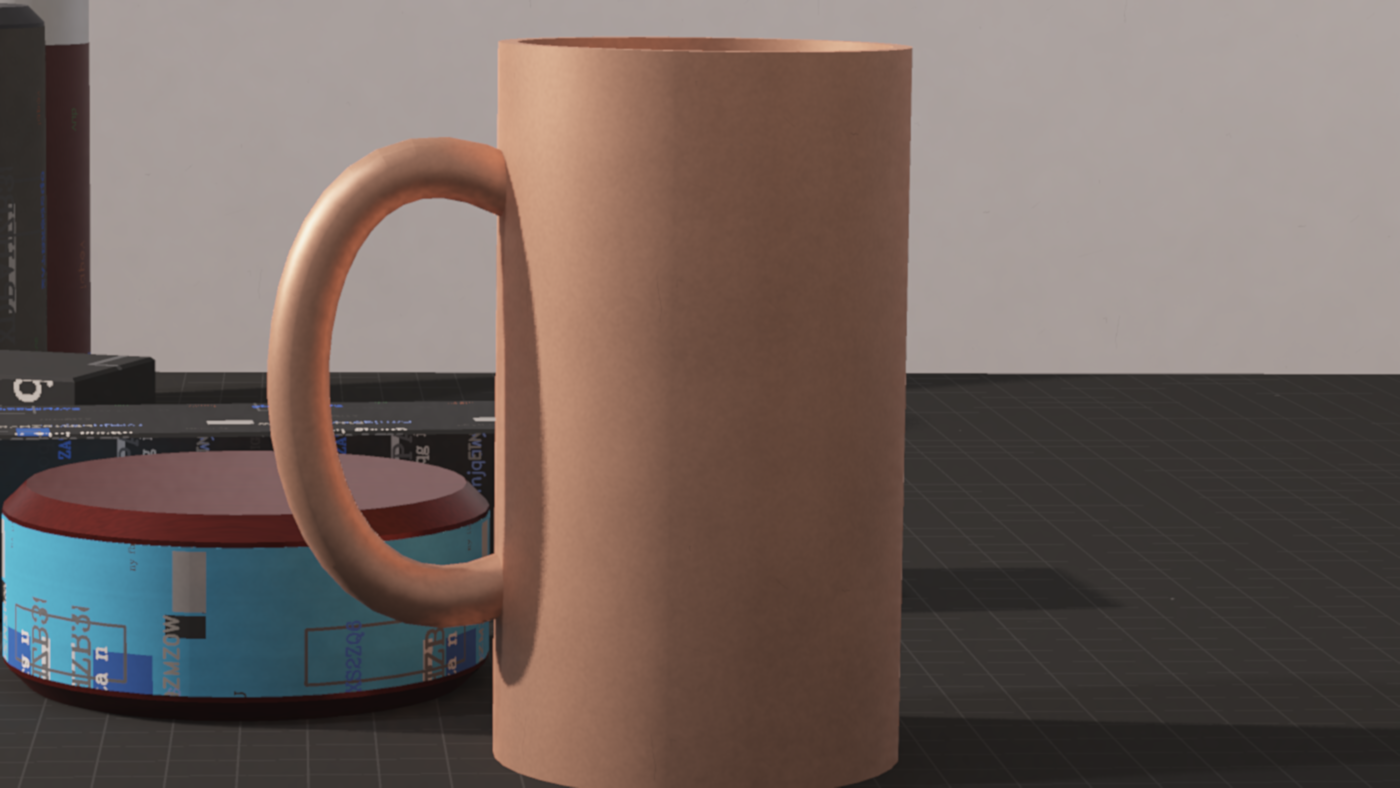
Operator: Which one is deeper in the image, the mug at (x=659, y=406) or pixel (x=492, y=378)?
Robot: Pixel (x=492, y=378) is the more distant one.
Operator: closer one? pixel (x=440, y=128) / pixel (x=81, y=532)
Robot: That would be pixel (x=81, y=532).
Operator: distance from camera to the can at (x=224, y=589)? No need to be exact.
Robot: That's 26 in.
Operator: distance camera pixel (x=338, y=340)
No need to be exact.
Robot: That's 132 in.
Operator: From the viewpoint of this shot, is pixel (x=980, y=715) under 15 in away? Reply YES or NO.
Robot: NO
